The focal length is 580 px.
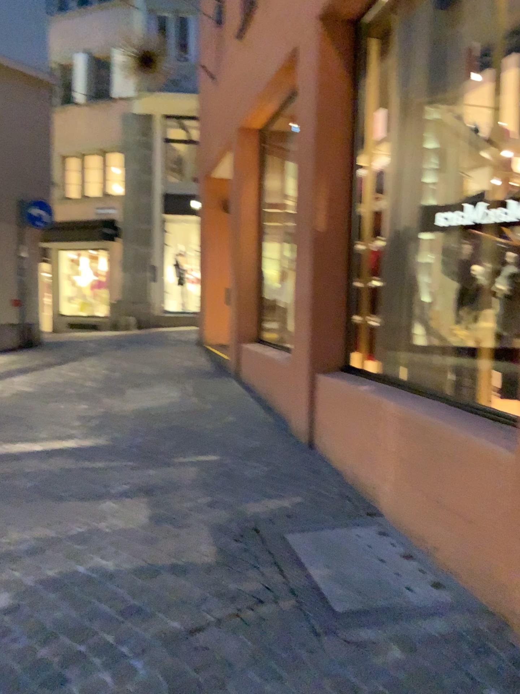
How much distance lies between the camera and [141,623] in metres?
2.22

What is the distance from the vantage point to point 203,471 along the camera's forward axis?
3912 mm

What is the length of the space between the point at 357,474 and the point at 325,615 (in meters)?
1.44

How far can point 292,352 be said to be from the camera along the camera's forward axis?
472 cm

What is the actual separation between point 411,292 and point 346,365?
80cm

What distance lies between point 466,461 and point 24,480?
285 centimetres

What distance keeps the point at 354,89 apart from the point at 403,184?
0.88 metres

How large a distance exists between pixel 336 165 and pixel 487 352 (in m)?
1.80

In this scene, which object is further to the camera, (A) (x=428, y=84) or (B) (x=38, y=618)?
(A) (x=428, y=84)

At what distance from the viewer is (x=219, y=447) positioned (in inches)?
174

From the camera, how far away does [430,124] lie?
360cm

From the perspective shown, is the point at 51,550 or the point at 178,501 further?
the point at 178,501

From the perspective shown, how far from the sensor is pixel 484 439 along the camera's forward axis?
2.36m

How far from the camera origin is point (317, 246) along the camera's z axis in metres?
4.41

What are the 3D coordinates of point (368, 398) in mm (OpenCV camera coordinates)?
(653, 352, 3455)

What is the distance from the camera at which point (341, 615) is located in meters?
2.23

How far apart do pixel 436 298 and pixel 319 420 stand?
4.00ft

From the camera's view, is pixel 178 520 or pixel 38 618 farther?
pixel 178 520

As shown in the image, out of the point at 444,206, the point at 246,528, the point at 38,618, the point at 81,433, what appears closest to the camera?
the point at 38,618

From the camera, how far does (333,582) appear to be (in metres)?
2.47

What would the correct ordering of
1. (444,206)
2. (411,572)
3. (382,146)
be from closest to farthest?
(411,572)
(444,206)
(382,146)

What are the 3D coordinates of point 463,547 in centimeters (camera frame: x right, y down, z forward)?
(86, 88, 245)

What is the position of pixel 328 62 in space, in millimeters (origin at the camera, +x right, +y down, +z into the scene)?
(508, -2042, 4273)
